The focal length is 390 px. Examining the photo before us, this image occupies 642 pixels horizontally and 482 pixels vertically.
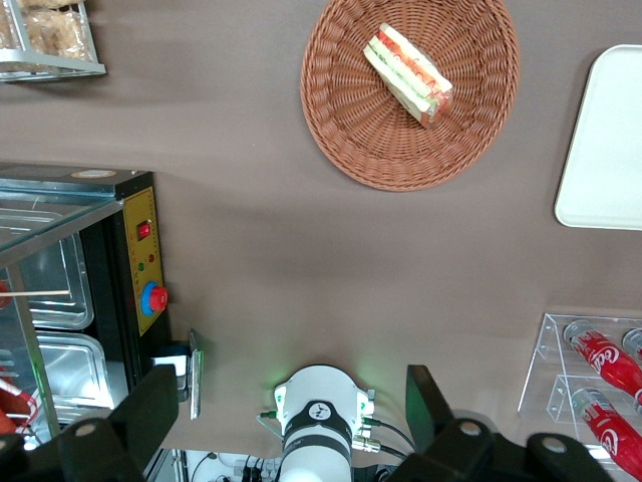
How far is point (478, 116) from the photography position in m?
0.56

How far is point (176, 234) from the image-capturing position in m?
0.69

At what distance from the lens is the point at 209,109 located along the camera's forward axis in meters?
0.61

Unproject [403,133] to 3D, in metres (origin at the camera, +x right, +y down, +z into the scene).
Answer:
(0.122, -0.172, 0.590)

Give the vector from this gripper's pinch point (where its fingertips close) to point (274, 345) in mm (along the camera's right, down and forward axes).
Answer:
(-84, 141, 594)

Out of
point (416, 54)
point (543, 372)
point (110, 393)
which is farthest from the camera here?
point (543, 372)

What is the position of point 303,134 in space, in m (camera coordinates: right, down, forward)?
(-0.032, -0.177, 0.613)

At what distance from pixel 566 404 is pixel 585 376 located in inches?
2.88

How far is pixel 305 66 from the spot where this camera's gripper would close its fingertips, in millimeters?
470

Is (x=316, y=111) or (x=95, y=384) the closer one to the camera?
(x=316, y=111)

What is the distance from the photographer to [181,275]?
2.342ft

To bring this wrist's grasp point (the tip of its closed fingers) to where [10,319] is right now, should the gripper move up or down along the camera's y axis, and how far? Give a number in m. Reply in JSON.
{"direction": "down", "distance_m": 0.024}

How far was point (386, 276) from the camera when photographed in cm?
69.3

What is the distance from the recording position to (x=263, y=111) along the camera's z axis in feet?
1.99

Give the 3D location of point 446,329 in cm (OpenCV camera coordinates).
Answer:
(23.0, 15.6, 72.4)

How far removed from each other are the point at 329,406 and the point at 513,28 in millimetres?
625

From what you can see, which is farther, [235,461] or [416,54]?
[235,461]

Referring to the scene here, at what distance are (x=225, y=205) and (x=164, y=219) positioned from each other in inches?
4.48

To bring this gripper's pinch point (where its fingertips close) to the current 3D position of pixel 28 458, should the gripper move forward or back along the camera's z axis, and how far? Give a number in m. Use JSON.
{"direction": "back", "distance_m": 0.063}

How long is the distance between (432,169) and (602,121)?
264 millimetres

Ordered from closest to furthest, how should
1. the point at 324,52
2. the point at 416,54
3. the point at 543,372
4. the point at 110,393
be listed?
1. the point at 416,54
2. the point at 324,52
3. the point at 110,393
4. the point at 543,372

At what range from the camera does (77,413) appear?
686 millimetres

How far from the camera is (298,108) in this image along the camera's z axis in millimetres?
600

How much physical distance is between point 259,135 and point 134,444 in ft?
1.83

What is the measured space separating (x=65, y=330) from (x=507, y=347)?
2.546ft

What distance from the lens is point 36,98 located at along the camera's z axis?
2.022 ft

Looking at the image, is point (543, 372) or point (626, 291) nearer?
point (626, 291)
